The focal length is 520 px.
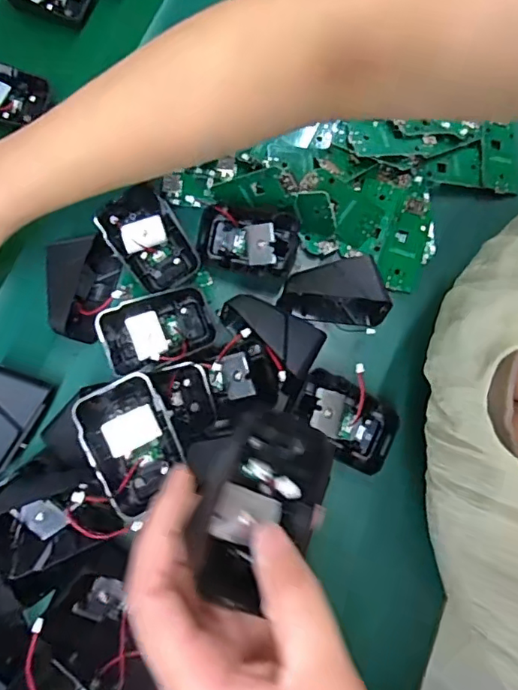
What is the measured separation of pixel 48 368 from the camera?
36.7 centimetres

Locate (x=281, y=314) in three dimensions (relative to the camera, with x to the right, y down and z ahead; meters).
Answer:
(0.014, -0.022, 0.332)

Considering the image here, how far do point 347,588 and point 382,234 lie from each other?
0.230 metres

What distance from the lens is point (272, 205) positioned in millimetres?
342

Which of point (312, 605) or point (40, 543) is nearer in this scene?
point (312, 605)

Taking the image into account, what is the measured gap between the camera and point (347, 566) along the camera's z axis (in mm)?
361

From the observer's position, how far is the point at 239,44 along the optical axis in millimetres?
223

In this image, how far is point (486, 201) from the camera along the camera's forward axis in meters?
0.374

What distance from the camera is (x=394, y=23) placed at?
0.684ft

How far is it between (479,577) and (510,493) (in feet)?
0.172

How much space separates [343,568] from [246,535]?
17.1cm

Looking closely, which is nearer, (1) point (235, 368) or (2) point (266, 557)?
(2) point (266, 557)

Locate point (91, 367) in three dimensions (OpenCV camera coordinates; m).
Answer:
(-0.109, 0.011, 0.345)

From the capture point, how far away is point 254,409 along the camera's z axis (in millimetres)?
335

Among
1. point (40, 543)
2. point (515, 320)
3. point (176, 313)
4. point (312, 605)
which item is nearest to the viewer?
point (312, 605)

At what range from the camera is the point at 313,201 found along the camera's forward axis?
0.333m

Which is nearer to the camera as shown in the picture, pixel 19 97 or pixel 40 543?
pixel 40 543

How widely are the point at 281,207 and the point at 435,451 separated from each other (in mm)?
176

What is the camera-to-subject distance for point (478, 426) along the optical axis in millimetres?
221

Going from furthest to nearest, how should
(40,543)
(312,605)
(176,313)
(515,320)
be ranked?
(176,313) → (40,543) → (515,320) → (312,605)

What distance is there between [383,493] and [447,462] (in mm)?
141

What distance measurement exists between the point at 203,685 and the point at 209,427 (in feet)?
0.513

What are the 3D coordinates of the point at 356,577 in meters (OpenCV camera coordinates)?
(0.062, 0.143, 0.358)
